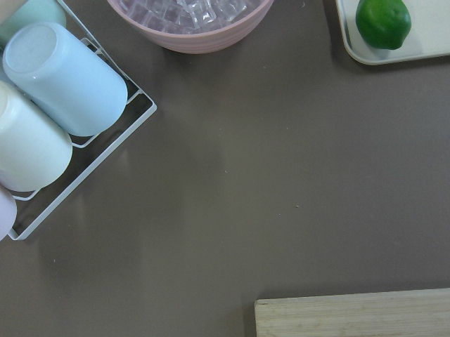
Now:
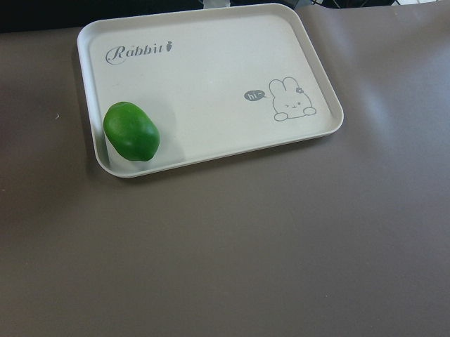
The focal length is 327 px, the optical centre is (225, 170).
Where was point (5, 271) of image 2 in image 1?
[270, 131]
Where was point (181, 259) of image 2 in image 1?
[414, 141]
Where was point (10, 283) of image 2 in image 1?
[275, 141]
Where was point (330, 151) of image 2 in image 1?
out of view
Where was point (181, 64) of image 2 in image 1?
out of view
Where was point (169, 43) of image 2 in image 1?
out of view
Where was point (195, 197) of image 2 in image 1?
[428, 89]
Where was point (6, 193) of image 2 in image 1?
[266, 69]
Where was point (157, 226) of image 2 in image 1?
[393, 110]
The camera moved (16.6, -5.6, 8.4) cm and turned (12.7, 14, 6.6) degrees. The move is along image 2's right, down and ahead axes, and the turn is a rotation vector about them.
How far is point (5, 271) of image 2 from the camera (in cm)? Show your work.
Match in image 1: (270, 131)
Lens distortion: small
Corrected for the turn = (270, 131) rotated by (-12.7, -14, -6.6) degrees = (189, 204)
Parallax in x = 189 - 5 = 184 px
Pixels from centre = 189 - 225 = -36 px
Depth = (focal length * move right - pixels from centre * move ahead) / parallax = (327 * 16.6 - (-36) * 8.4) / 184 = (5428.2 - (-302.4)) / 184 = 5730.6 / 184 = 31.1 cm
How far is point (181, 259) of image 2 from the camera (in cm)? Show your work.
Match in image 1: (414, 141)
Lens distortion: small
Corrected for the turn = (414, 141) rotated by (-12.7, -14, -6.6) degrees = (319, 198)
Parallax in x = 319 - 181 = 138 px
Pixels from centre = 319 - 225 = 94 px
Depth = (focal length * move right - pixels from centre * move ahead) / parallax = (327 * 16.6 - 94 * 8.4) / 138 = (5428.2 - 789.6) / 138 = 4638.6 / 138 = 33.6 cm
